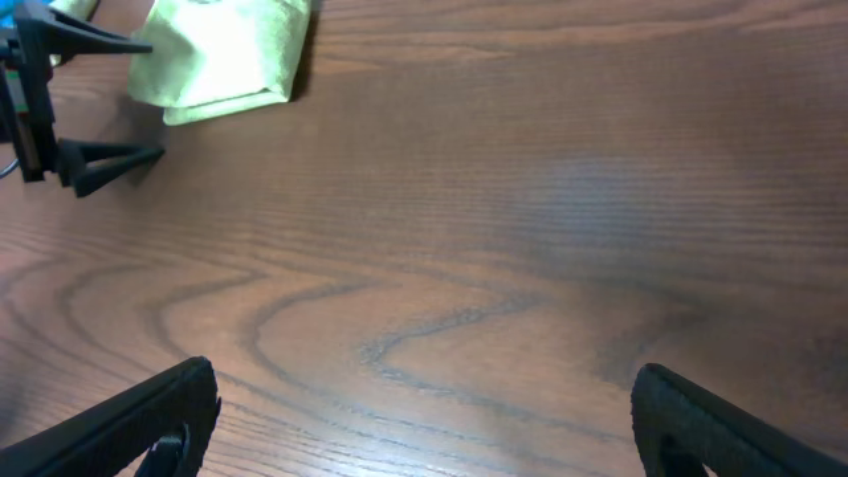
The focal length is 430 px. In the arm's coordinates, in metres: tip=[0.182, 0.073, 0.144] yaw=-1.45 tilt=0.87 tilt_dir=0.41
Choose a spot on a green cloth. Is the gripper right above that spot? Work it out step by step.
Green cloth: at (216, 72)
Going straight down, the gripper lands at: (514, 406)
Offset right in the image: about -0.221 m
Offset up in the image: about 0.260 m
Image right, in the arm's axes = (cos(yaw), sin(yaw)) = (cos(-1.45), sin(-1.45)) = (0.121, -0.993)
Image up, in the arm's axes = (-sin(yaw), cos(yaw)) = (0.993, 0.121)
Move = offset right * image right + offset up * image up = -0.221 * (0.121, -0.993) + 0.260 * (0.993, 0.121) = (0.231, 0.251) m
New position = tip + move = (0.182, 0.073) + (0.231, 0.251) = (0.413, 0.324) m
Distance to move = sqrt(0.231^2 + 0.251^2) = 0.341 m
Lined up (within 0.02 m)? 0.341 >= 0.02, so no
